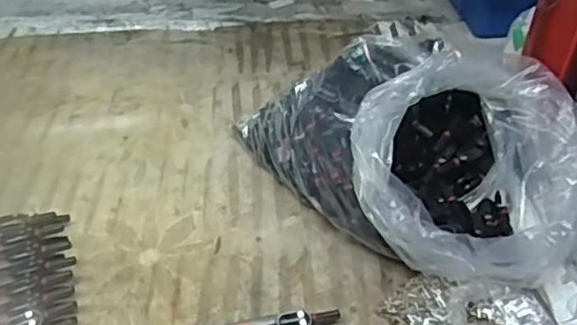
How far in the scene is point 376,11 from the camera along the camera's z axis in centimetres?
78.4

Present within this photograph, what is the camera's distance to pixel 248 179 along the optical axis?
0.55 meters

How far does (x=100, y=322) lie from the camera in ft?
1.39

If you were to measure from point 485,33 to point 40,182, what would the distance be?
50.7cm

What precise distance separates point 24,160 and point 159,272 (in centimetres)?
18.2

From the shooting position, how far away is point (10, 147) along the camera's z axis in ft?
1.85

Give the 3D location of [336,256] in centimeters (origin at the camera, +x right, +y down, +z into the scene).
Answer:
(3.6, 7.2, 48.7)

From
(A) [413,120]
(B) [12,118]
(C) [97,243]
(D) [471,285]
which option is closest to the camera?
(D) [471,285]

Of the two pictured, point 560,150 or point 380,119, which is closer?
point 380,119

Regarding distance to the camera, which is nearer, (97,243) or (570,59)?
(97,243)

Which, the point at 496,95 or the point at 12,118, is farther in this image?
the point at 12,118

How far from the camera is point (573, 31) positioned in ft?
1.91

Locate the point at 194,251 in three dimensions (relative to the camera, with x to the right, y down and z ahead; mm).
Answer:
(-73, 68, 485)

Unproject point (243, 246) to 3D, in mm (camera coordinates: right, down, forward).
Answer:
(-34, 65, 489)

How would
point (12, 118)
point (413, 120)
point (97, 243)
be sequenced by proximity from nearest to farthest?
point (97, 243) < point (413, 120) < point (12, 118)

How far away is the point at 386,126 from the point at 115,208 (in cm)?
22.6

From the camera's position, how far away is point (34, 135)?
57.8 centimetres

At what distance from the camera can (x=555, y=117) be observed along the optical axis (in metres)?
0.50

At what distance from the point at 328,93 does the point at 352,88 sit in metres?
0.02

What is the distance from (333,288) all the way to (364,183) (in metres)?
0.08

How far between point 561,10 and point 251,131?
292 mm

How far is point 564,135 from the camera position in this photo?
1.651 ft

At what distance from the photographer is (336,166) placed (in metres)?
0.48
